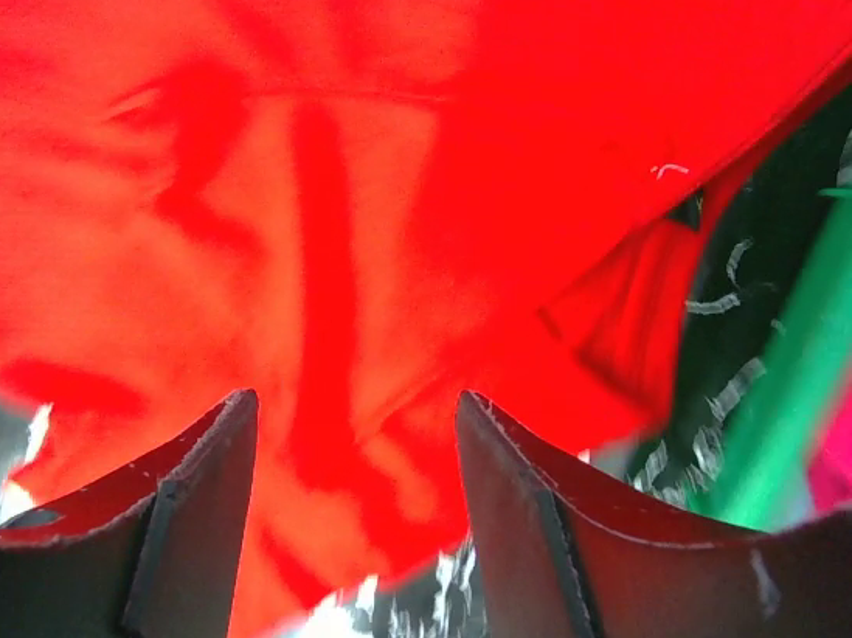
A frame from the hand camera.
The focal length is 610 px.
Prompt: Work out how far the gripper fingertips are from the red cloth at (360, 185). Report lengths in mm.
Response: 140 mm

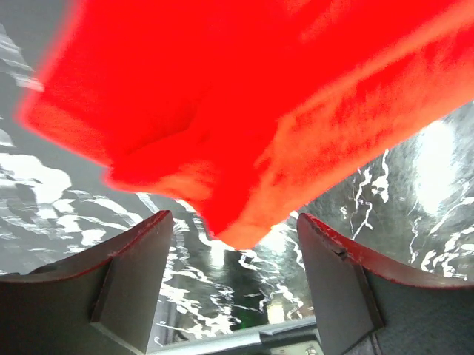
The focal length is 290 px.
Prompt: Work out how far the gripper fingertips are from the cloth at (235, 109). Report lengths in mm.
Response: 57 mm

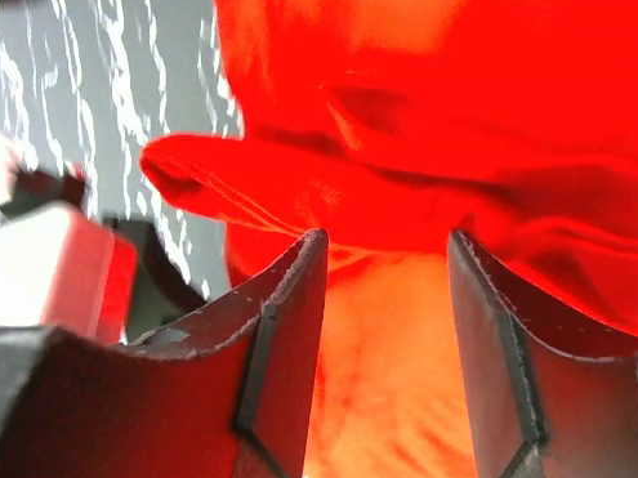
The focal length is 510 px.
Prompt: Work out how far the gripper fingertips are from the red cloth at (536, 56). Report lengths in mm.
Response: 67 mm

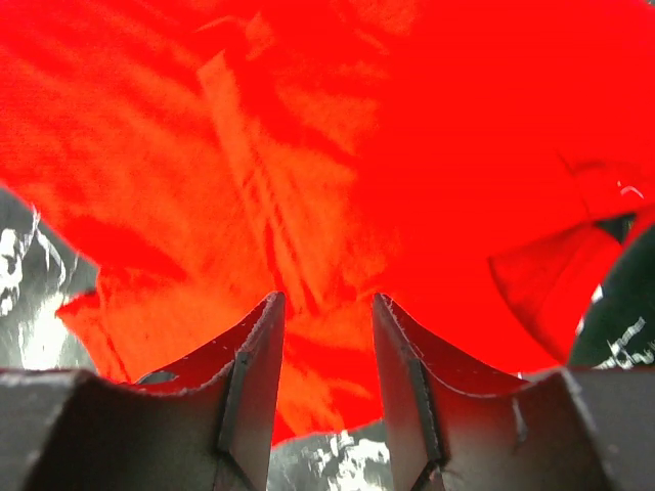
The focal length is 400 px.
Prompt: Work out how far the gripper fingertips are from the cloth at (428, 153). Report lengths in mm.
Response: 123 mm

